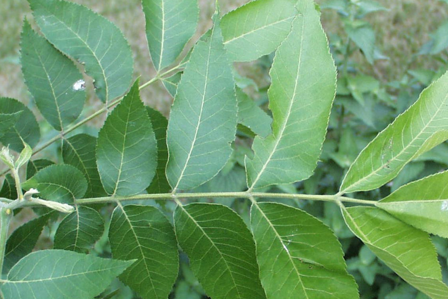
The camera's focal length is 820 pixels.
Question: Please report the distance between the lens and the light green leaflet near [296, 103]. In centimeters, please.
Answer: approximately 41 cm

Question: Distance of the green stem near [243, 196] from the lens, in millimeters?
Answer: approximately 416 mm

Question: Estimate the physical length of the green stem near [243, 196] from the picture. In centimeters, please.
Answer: approximately 15 cm

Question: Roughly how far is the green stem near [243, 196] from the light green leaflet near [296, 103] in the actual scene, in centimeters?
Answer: approximately 5 cm

